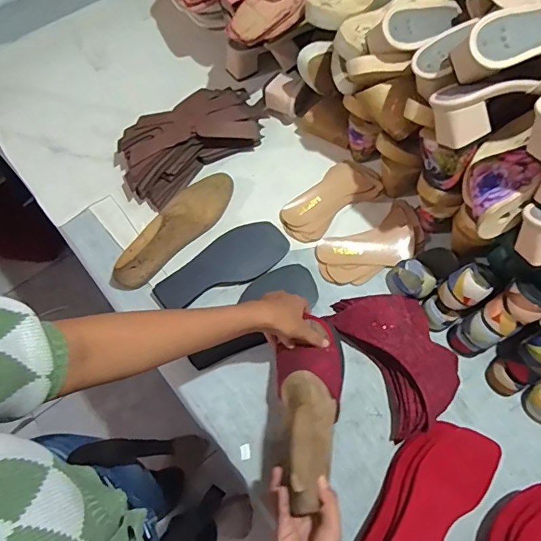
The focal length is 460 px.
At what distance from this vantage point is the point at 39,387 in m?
0.33

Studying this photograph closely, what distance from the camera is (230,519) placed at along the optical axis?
4.027ft

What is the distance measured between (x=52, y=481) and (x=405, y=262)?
551 millimetres

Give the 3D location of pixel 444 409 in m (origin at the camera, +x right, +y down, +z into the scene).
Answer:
(0.243, 0.194, 0.642)

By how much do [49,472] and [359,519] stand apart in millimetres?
449

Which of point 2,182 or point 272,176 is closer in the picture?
point 272,176

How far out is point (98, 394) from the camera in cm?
136.0

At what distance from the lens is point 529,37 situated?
481 mm

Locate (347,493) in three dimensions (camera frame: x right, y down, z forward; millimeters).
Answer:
(100, 290, 598)

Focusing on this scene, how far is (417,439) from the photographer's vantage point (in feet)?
1.97

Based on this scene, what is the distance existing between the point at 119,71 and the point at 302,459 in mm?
768

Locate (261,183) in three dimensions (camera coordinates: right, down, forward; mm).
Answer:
(-15, -147, 775)

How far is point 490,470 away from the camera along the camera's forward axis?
57.5 centimetres

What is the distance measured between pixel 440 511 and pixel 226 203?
1.698ft

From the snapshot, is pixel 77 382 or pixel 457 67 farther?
pixel 457 67

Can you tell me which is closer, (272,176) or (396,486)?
(396,486)

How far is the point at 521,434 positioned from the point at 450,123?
0.43m

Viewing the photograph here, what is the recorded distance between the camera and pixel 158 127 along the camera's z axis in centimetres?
73.8

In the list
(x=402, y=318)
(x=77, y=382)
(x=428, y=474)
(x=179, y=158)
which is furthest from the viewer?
(x=179, y=158)

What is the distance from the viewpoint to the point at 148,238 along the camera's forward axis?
0.66m

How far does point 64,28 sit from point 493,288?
910 millimetres

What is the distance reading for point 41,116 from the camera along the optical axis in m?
0.83

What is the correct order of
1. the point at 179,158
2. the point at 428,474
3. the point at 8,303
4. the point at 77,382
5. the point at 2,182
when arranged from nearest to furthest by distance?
the point at 8,303, the point at 77,382, the point at 428,474, the point at 179,158, the point at 2,182
